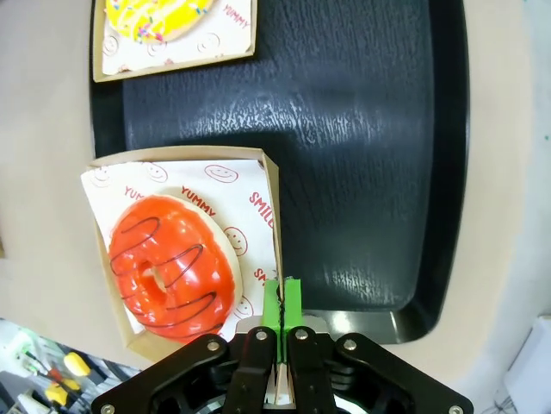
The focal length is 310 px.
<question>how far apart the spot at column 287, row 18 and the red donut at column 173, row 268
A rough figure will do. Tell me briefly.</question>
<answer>Estimated: 0.19m.</answer>
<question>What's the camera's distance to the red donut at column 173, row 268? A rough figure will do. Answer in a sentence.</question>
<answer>It's about 0.15m away.</answer>
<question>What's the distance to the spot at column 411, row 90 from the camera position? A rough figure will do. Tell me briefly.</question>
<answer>About 0.20m from the camera.</answer>
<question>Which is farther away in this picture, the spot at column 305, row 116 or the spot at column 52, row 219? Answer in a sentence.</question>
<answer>The spot at column 52, row 219 is deeper.</answer>
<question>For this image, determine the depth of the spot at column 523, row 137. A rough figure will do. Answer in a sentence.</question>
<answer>The depth is 0.20m.</answer>
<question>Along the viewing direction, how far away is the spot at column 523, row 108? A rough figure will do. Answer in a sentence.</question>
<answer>It's about 0.19m away.</answer>
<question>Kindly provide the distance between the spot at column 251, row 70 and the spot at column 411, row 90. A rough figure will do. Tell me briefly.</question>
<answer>~0.12m</answer>
